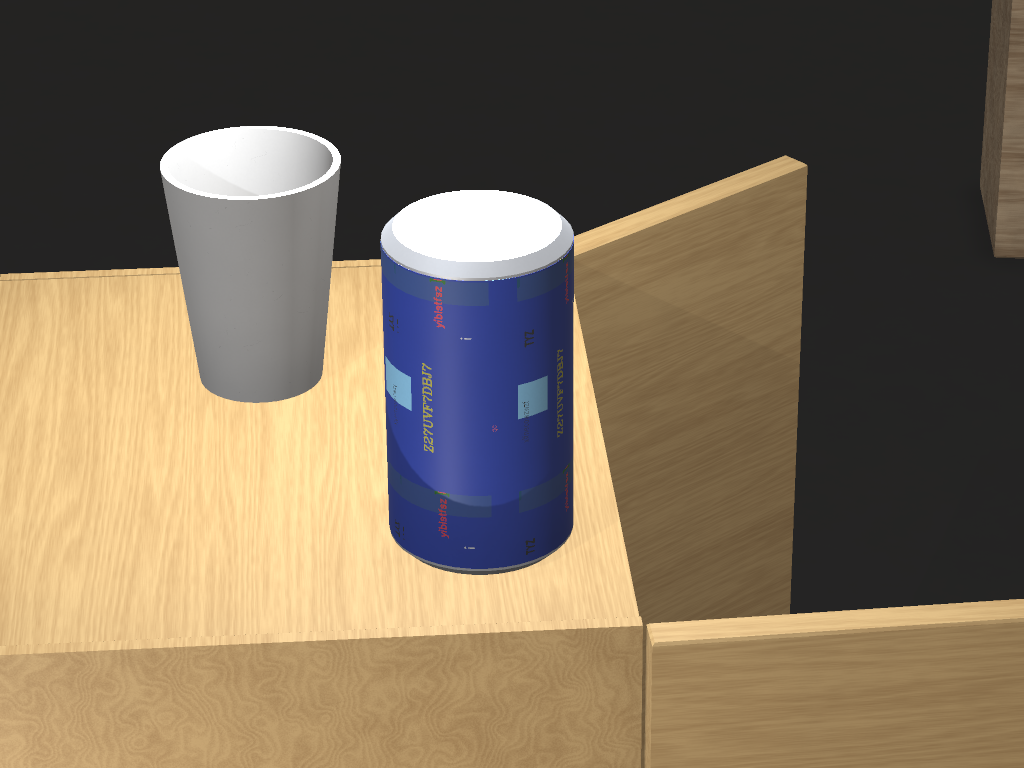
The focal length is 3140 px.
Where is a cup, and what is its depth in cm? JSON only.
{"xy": [255, 255], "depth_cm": 118.0}
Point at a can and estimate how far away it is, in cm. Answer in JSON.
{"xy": [479, 380], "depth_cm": 106.3}
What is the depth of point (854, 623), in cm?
107.5
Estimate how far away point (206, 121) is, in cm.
465.0
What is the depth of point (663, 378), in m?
1.400
